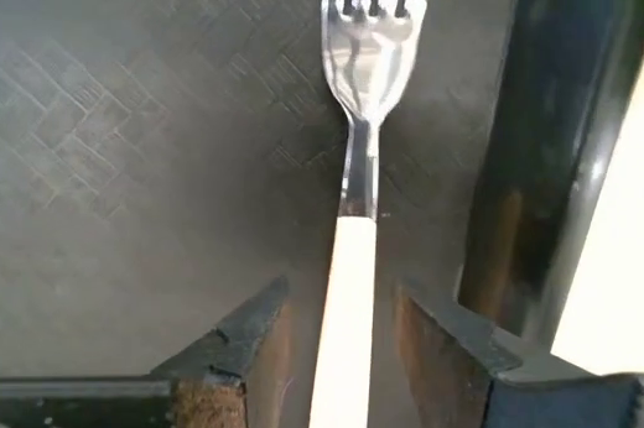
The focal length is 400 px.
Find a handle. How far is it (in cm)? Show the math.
Position in the image: (339, 402)
Edge pixels: (323, 329), (371, 333)
Span in pixels = √((371 − 323)² + (333 − 329)²) = 48 px
Actual span ≈ 1.4 cm
Depth = focal length × actual span / span in pixels = 400 × 1.4 / 48 = 11.7 cm
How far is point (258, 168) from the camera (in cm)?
11.7
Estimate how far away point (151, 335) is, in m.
0.14
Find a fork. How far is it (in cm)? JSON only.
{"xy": [369, 26], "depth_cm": 9.8}
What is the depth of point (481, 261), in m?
0.12
